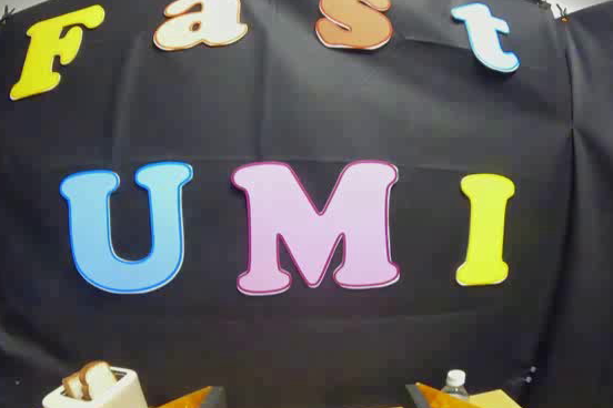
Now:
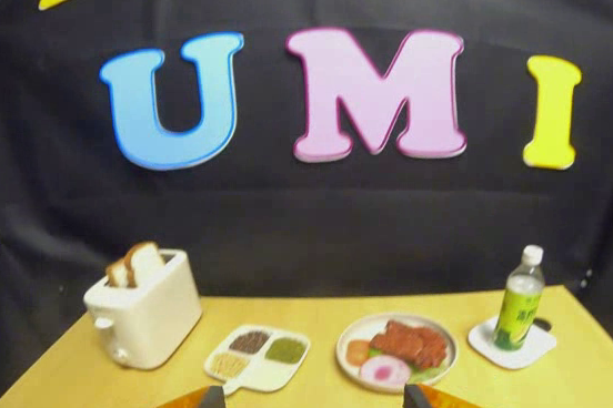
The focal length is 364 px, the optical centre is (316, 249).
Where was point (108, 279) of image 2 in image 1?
[64, 389]
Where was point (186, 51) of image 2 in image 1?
[139, 177]
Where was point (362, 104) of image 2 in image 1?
[300, 241]
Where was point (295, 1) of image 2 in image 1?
[243, 128]
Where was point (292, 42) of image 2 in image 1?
[237, 176]
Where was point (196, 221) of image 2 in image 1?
[145, 344]
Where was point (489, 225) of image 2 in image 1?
[423, 344]
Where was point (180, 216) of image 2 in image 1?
[131, 338]
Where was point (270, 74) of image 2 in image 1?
[216, 207]
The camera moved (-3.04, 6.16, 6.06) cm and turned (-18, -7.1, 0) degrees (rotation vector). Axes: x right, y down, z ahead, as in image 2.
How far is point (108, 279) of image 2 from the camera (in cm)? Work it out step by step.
In image 1: (64, 389)
Lens distortion: too large to triangulate
Estimated depth ≈ 58.6 cm
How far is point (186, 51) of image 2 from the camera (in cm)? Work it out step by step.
In image 1: (139, 177)
Lens distortion: too large to triangulate
Estimated depth ≈ 59.6 cm
